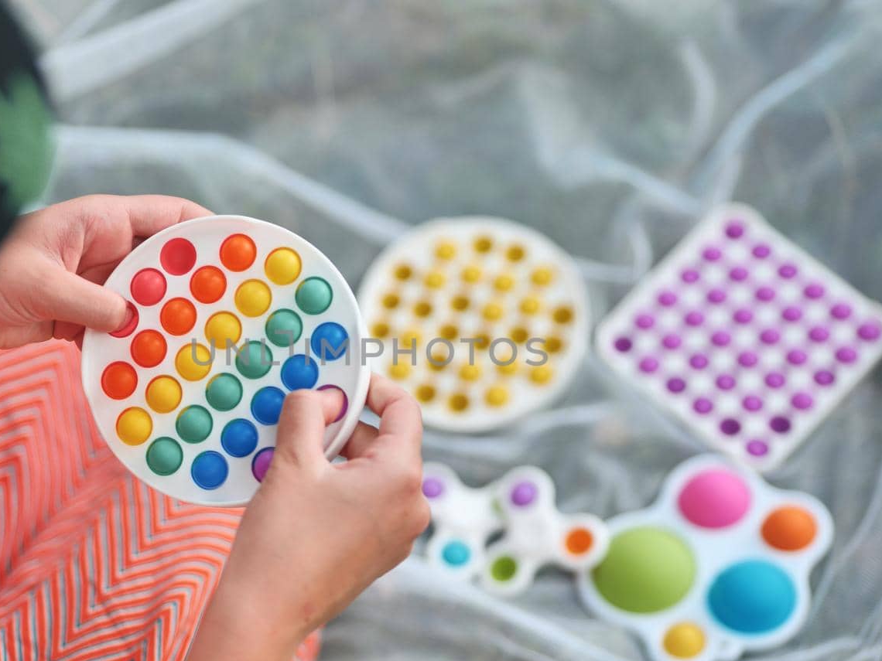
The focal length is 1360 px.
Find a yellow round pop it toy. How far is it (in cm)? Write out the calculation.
Location: (477, 319)
Endpoints: (368, 273), (579, 362)
Apparent size = sqrt((579 - 368)**2 + (362 - 273)**2) = 229 px
True size ~ 13.2 cm
Distance from the camera = focal length * true size / apparent size = 1360 * 13.2 / 229 = 78.4 cm
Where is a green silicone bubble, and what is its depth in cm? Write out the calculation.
Location: (645, 570)
Endpoints: (595, 584), (692, 557)
Apparent size = sqrt((692 - 595)**2 + (584 - 557)**2) = 101 px
True size ~ 5.1 cm
Distance from the camera = focal length * true size / apparent size = 1360 * 5.1 / 101 = 68.7 cm
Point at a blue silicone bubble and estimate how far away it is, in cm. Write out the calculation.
Location: (752, 597)
Endpoints: (706, 599), (795, 594)
Apparent size = sqrt((795 - 706)**2 + (599 - 594)**2) = 89 px
True size ~ 4.4 cm
Distance from the camera = focal length * true size / apparent size = 1360 * 4.4 / 89 = 67.2 cm
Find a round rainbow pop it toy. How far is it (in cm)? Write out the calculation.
Location: (220, 354)
Endpoints: (131, 468), (309, 243)
Apparent size = sqrt((309 - 131)**2 + (468 - 243)**2) = 287 px
True size ~ 11.9 cm
Distance from the camera = focal length * true size / apparent size = 1360 * 11.9 / 287 = 56.4 cm
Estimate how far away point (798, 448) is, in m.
0.719
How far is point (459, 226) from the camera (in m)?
0.824
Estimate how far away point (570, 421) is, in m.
0.748
